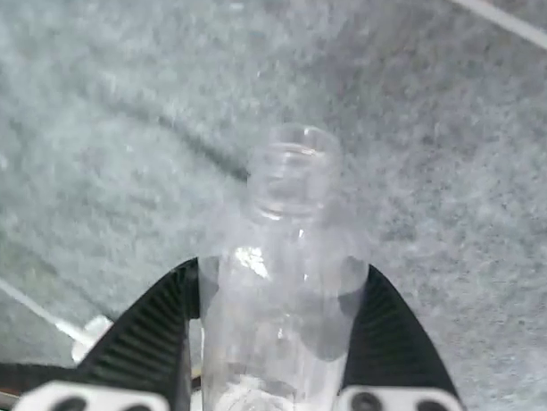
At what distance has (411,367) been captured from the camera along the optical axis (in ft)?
0.284

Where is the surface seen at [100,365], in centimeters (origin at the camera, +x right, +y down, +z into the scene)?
(-3.6, 3.3, 8.4)

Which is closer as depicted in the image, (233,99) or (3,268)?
(233,99)

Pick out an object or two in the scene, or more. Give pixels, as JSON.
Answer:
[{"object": "held bottle", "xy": [286, 211]}]

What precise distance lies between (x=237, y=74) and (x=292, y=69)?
0.018 m

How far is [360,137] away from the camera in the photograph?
0.142m

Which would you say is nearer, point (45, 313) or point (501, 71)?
point (501, 71)

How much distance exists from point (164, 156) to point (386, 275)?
109 mm

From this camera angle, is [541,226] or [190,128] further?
[541,226]

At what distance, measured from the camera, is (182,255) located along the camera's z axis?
178mm

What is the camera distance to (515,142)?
14.2cm

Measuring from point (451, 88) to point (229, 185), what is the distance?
8.5cm

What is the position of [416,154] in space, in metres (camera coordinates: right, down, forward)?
(0.052, -0.019, 0.146)

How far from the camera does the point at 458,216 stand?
0.162 meters

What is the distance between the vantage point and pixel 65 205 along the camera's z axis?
163 mm

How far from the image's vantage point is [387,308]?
4.21 inches

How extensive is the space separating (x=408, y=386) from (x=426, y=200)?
0.299 feet

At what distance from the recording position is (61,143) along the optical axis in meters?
0.146
